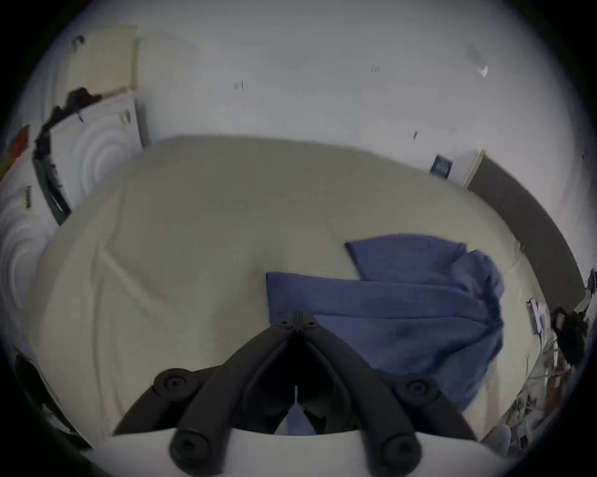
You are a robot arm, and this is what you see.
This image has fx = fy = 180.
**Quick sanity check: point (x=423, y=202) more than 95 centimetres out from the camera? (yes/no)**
No.

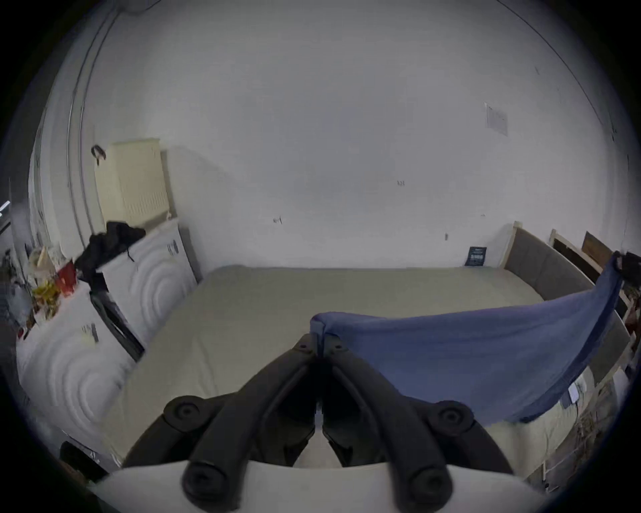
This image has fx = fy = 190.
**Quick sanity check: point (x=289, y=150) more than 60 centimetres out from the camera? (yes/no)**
Yes.

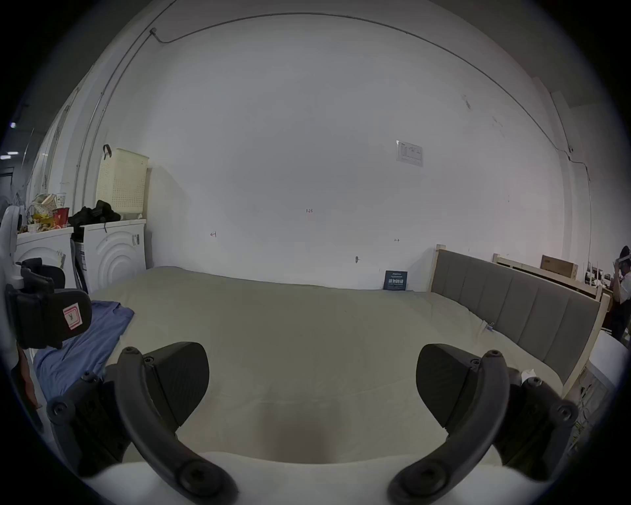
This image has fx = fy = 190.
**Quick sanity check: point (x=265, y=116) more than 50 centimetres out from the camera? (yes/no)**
Yes.

